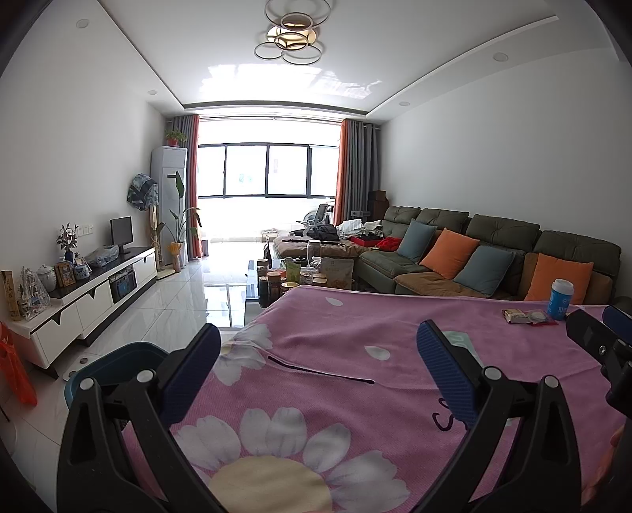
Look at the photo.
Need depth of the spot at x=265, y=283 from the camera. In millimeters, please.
Roughly 1211 mm.
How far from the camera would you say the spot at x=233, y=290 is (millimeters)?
Roughly 2355 mm from the viewpoint.
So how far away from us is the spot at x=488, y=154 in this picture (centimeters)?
Roughly 163.9 cm from the viewpoint.
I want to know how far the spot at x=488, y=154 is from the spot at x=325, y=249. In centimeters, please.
approx 183.5 cm
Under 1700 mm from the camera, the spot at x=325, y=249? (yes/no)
No.
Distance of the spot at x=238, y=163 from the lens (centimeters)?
Roughly 438.5 cm.
